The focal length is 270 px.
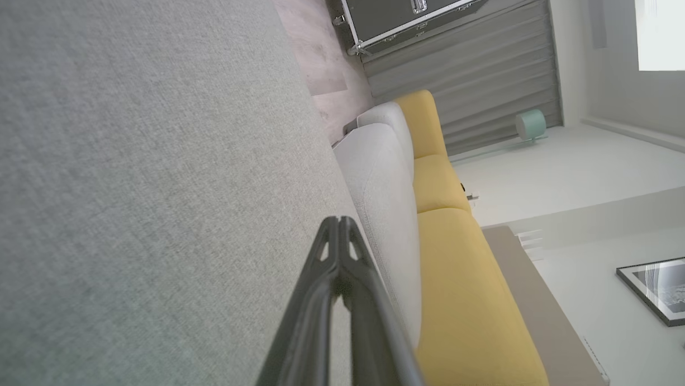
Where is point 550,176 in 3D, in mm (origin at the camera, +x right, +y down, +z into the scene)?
(1707, -136, 2243)

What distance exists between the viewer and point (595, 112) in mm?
3046

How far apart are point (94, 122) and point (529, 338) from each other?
1.106m

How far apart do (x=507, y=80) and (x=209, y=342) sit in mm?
3913

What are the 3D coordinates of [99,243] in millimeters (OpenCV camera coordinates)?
(-90, 18, 95)

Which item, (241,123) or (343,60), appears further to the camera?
(343,60)

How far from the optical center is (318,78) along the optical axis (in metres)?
1.634

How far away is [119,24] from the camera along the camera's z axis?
0.410 ft

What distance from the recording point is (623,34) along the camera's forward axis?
7.838ft

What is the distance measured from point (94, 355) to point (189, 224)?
0.062 meters

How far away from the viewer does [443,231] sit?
145.9 centimetres

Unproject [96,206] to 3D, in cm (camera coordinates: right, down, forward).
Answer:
(-9.3, 0.5, 9.8)

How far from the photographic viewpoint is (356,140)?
3.960 ft

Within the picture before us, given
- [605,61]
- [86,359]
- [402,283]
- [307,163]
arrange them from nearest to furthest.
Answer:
[86,359] < [307,163] < [402,283] < [605,61]

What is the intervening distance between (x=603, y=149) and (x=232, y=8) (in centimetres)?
322.5

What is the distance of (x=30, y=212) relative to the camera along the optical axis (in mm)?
80

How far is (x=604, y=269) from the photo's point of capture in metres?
1.561

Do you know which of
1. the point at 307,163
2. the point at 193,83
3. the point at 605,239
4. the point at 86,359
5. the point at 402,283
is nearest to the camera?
the point at 86,359

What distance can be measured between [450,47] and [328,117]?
7.763 feet

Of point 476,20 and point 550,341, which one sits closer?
point 550,341

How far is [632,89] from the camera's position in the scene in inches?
97.30

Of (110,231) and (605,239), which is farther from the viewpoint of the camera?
(605,239)

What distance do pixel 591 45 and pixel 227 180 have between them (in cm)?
409.3
